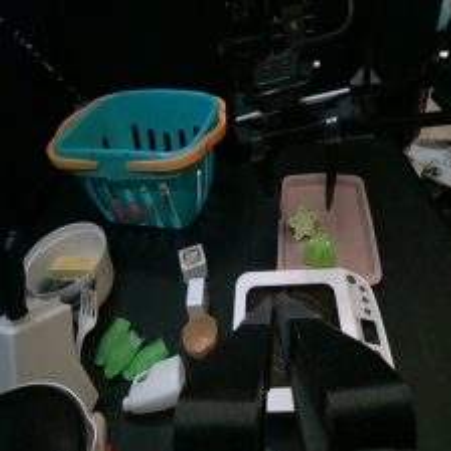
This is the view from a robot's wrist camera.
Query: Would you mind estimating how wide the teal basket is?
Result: 238 mm.
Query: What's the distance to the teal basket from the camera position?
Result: 574 mm.
